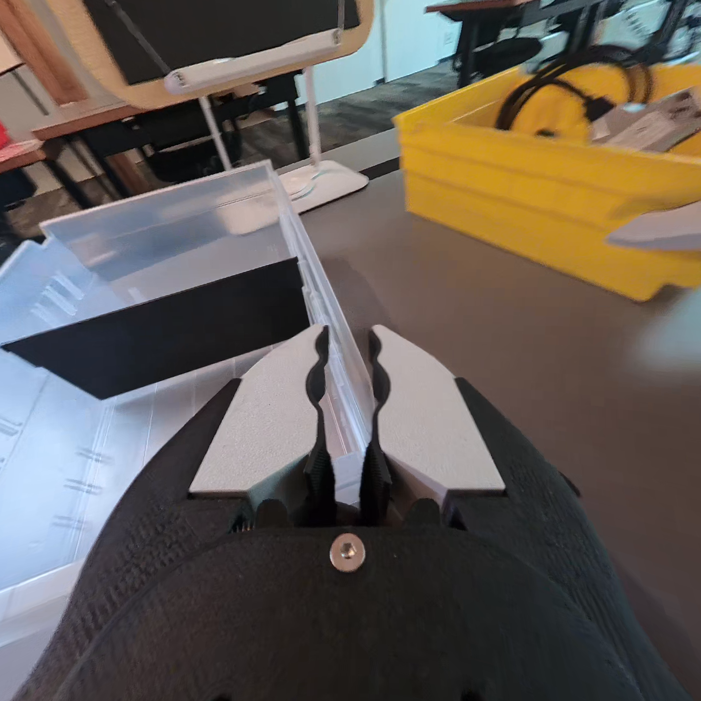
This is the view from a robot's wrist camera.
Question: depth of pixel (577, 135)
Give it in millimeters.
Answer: 320 millimeters.

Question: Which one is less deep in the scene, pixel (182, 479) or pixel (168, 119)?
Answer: Pixel (182, 479).

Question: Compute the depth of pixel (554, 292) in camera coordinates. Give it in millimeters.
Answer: 257 millimeters.

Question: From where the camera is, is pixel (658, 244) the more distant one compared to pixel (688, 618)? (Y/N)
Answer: Y.

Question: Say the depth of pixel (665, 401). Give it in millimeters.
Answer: 184 millimeters.

